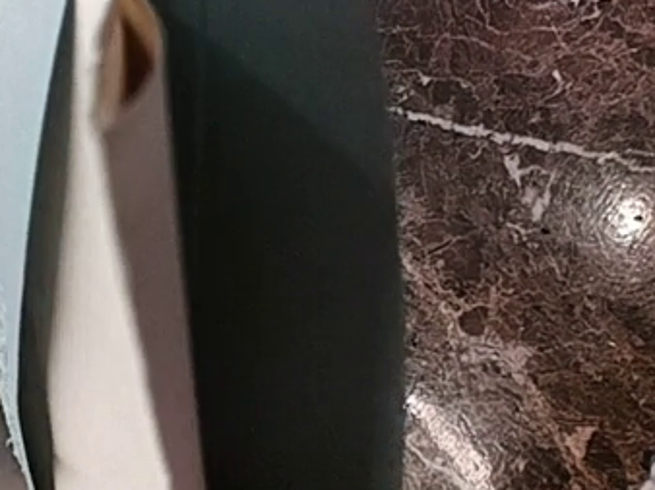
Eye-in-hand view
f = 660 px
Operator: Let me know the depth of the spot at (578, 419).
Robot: approximately 11 inches
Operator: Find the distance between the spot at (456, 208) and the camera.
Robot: approximately 14 inches
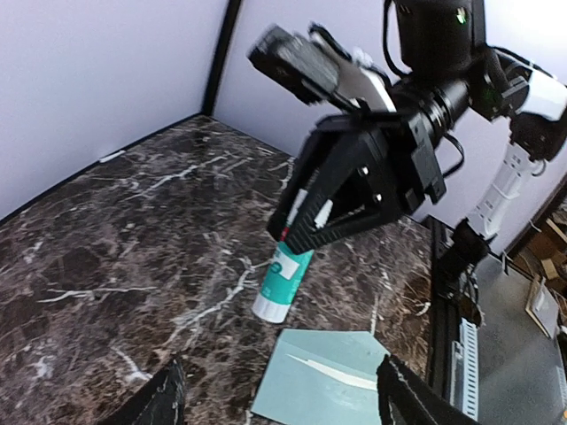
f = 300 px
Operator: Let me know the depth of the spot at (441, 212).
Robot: approximately 31 inches
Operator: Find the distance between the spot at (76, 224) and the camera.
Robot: approximately 16 inches
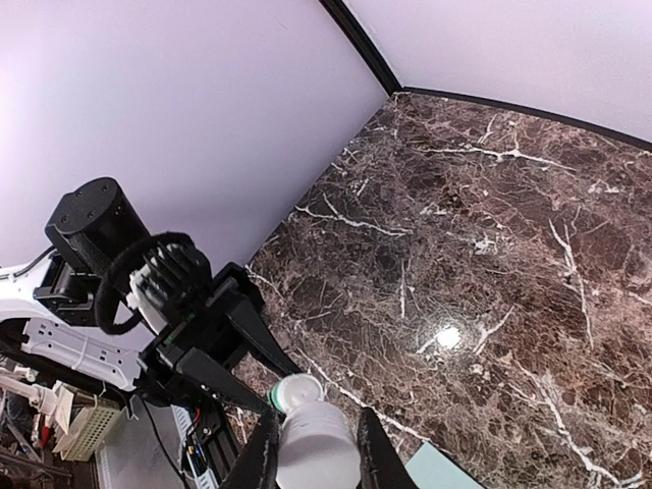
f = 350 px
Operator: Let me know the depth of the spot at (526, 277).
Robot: approximately 14 inches
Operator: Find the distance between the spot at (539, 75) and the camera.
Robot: approximately 16 inches
